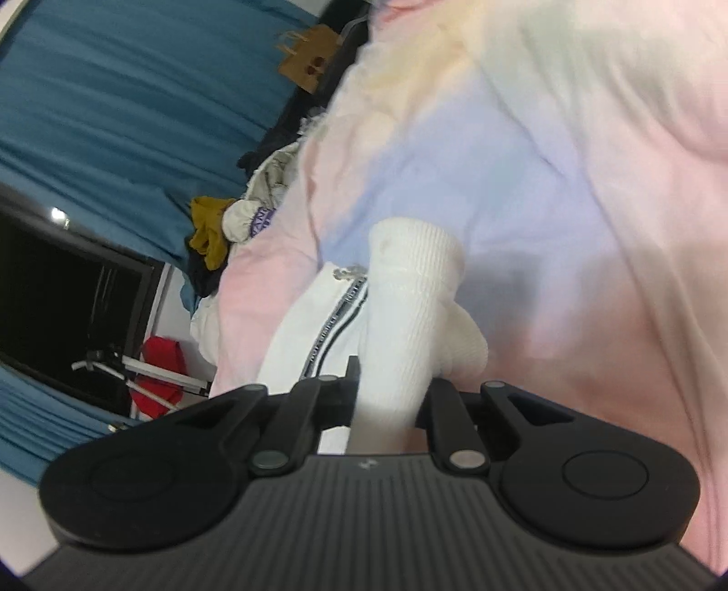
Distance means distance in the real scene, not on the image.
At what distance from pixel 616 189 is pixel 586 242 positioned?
0.034 metres

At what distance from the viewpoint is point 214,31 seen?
1.081 metres

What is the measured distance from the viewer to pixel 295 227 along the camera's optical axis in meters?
0.416

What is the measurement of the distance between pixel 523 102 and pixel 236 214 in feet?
2.915

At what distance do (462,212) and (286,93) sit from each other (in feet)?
4.727

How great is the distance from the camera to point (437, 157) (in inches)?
10.25

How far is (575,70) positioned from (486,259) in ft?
0.479

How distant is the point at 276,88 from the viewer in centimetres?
129.7

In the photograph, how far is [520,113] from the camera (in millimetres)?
200

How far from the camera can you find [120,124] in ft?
3.403

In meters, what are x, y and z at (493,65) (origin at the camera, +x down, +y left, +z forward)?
(-0.180, -0.099, 0.222)

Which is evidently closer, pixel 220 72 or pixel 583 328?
pixel 583 328

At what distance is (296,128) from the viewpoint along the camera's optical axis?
1263 mm

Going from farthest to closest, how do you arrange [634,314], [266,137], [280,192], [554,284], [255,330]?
[266,137] > [280,192] > [255,330] > [554,284] > [634,314]

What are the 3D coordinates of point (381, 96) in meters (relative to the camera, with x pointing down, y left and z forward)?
(-0.226, -0.012, 0.360)

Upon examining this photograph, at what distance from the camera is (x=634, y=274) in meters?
0.126

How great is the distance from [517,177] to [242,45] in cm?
155.7

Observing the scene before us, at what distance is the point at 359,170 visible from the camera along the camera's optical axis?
0.348m

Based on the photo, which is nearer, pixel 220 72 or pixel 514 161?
pixel 514 161

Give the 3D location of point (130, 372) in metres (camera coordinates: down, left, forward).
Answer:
(0.378, 1.066, 1.193)

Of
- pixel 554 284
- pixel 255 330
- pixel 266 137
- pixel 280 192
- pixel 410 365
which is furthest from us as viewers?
pixel 266 137

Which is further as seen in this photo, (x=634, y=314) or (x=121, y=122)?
(x=121, y=122)

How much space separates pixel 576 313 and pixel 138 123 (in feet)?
5.281
